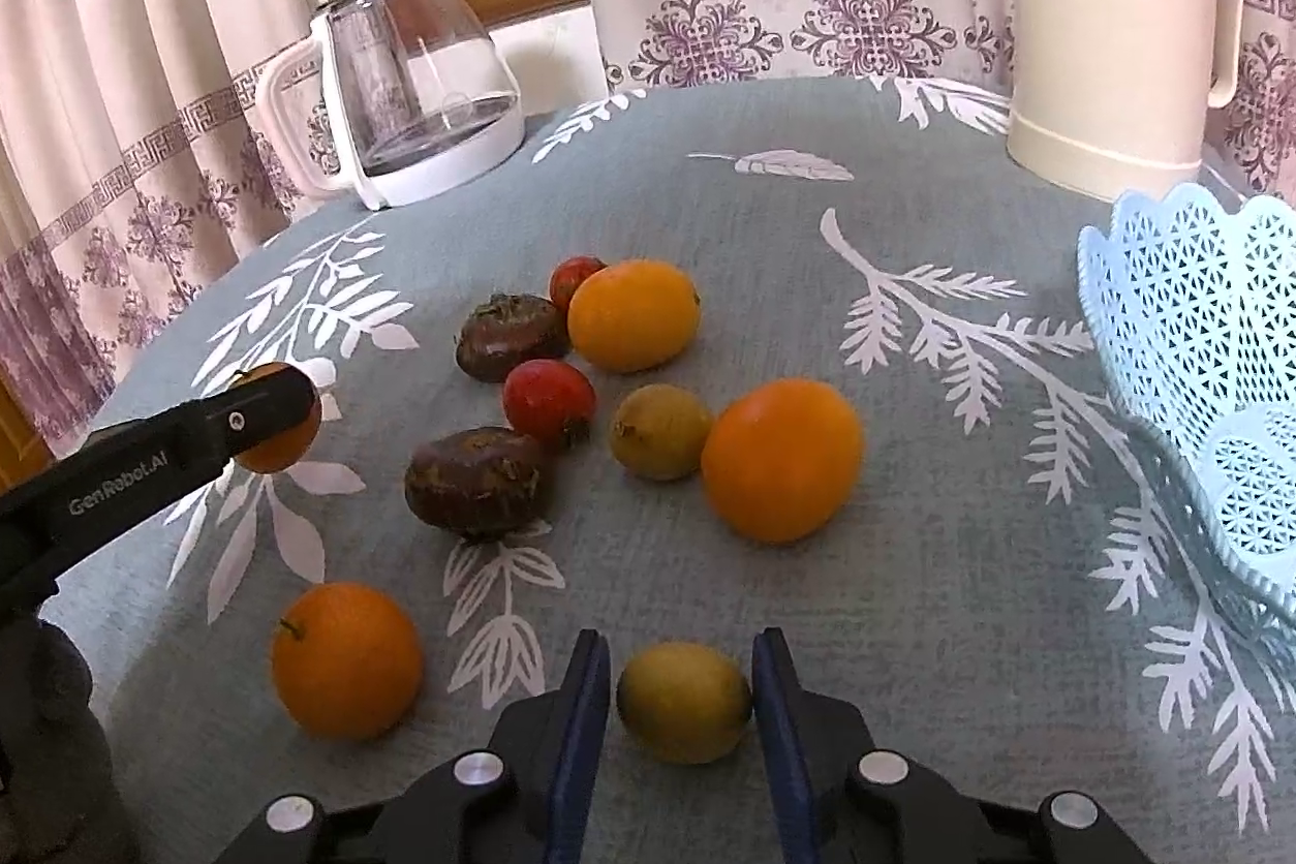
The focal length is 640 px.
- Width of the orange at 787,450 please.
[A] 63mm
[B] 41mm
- B
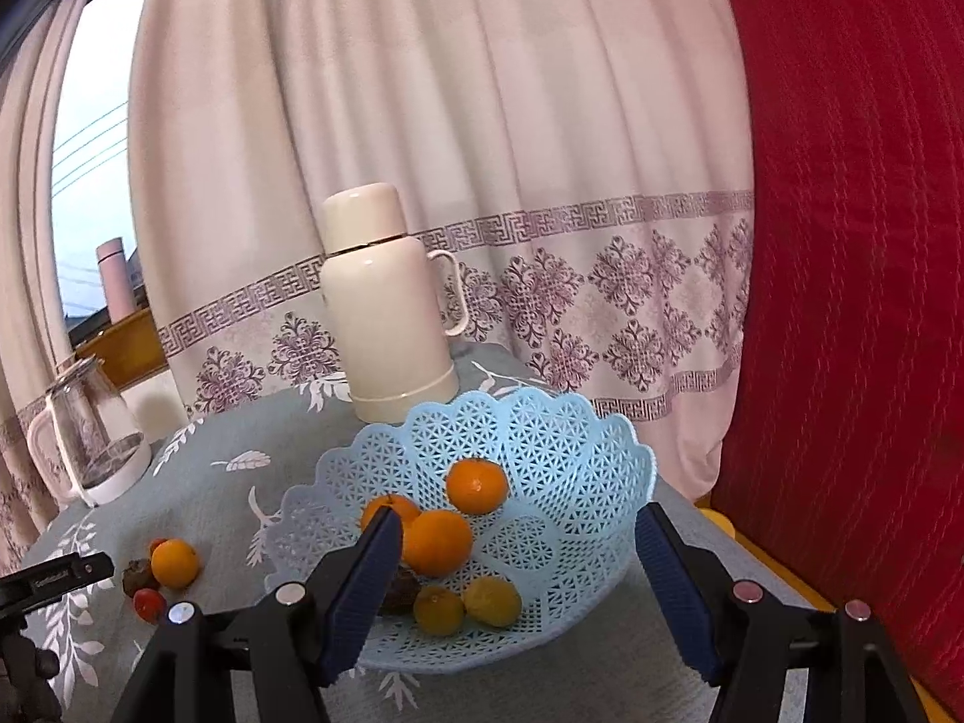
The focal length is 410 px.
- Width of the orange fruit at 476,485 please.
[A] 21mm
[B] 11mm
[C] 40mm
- C
